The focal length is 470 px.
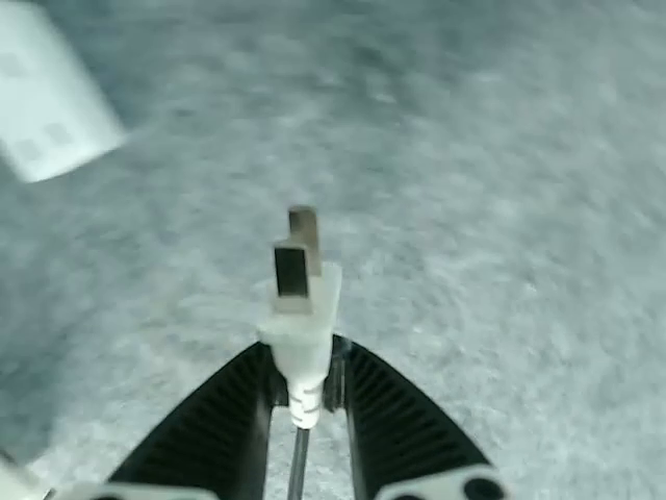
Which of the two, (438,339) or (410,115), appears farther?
(438,339)

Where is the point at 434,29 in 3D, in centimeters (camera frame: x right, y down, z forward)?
(2.8, -7.0, 14.9)

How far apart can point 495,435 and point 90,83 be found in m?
0.221

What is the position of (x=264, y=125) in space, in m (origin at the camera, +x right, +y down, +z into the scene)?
(-0.028, -0.043, 0.161)

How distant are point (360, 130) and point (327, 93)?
1.7cm

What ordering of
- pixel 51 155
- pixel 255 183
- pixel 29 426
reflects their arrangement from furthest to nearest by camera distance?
1. pixel 29 426
2. pixel 255 183
3. pixel 51 155

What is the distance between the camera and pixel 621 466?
23.3 cm

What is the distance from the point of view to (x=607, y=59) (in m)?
0.154

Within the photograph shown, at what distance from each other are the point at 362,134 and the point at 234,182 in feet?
0.161

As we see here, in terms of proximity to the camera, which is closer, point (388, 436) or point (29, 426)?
point (388, 436)

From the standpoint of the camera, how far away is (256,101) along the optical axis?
0.158 m

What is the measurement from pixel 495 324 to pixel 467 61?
0.104 meters

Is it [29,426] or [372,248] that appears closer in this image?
[372,248]

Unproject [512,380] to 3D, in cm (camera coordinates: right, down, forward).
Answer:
(7.4, 5.8, 21.0)

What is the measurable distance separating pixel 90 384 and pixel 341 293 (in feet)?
0.399

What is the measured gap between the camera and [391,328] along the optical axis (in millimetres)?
197

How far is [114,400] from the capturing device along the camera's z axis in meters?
0.213

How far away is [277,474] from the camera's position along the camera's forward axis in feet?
0.765

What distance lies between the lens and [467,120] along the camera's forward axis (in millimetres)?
161

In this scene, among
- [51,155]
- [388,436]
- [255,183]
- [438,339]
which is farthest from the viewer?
[438,339]

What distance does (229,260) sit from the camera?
0.183 metres

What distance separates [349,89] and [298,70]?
1.8 centimetres

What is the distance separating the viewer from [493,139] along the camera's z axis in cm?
16.4
